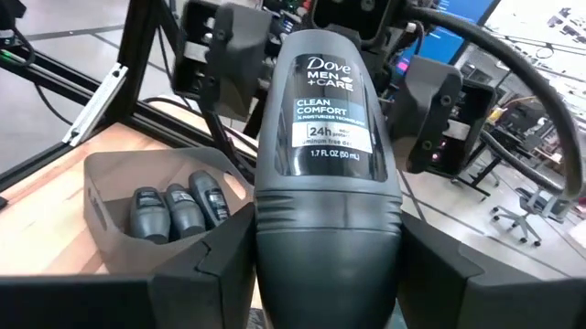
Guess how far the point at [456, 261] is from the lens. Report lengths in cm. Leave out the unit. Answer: 6.5
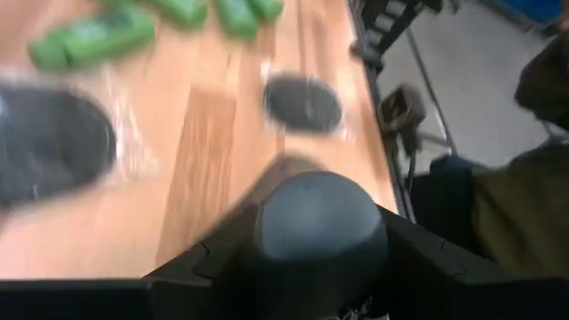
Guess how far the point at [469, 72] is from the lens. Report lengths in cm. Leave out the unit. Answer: 298.2
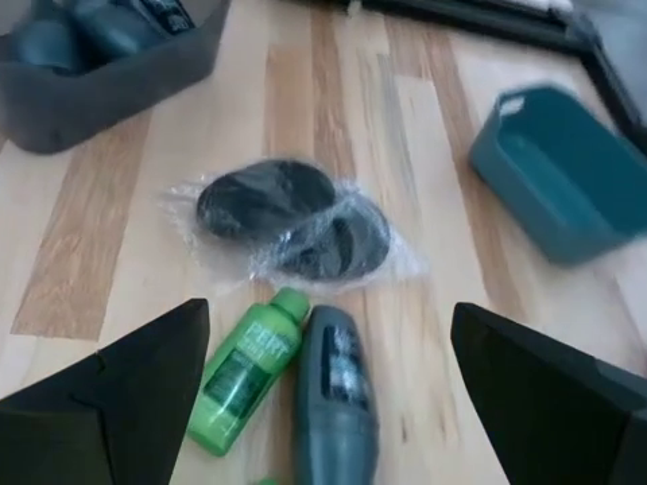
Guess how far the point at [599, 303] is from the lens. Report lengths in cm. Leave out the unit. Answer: 37.0
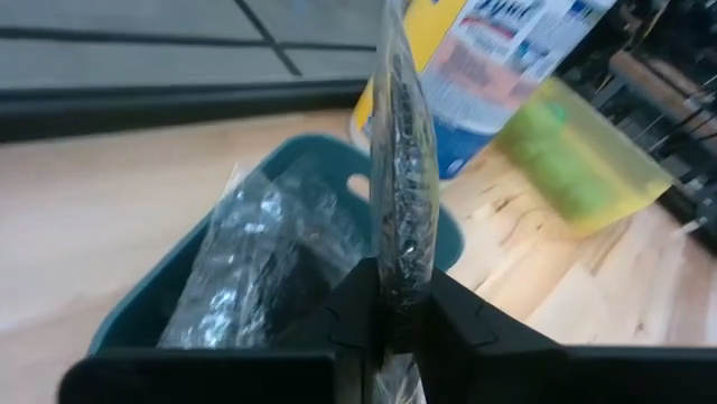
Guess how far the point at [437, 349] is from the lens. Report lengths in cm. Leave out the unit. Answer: 7.3
